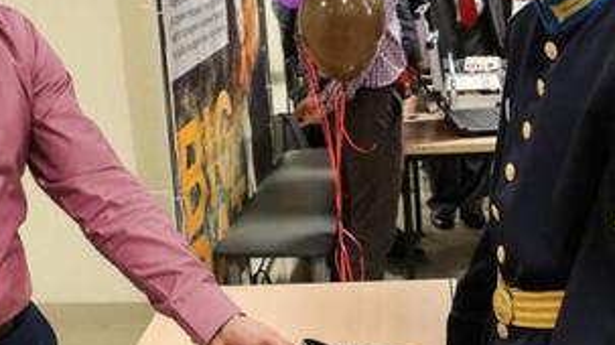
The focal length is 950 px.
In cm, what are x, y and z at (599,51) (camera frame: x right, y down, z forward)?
(35, -14, 113)

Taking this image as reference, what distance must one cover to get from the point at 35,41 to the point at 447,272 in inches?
111

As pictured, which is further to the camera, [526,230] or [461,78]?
[461,78]

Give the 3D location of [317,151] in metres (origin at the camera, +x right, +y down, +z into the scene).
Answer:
(0.05, -0.09, 4.25)

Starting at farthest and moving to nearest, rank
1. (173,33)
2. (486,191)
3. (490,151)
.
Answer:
(486,191)
(490,151)
(173,33)

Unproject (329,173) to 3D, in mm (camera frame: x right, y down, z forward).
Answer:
(89, 4, 3819)

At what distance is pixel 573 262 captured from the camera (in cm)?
117

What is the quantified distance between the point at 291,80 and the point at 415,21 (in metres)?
0.80

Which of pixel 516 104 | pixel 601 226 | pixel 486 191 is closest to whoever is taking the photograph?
pixel 601 226

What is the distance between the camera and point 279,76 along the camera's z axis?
26.3 ft

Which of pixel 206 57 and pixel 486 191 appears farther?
pixel 486 191

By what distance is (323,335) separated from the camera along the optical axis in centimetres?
166

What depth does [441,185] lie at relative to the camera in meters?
4.78

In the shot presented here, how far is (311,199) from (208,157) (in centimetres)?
44

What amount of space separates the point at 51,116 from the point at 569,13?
2.78 feet

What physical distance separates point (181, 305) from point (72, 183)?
331 mm

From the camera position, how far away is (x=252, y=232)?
10.5ft

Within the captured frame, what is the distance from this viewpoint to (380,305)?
5.85 ft

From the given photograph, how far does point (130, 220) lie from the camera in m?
1.52

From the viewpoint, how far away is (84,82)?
3.30 metres

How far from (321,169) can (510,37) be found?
2.44m

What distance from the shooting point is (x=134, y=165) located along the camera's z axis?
336cm

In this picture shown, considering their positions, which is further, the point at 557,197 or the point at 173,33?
the point at 173,33
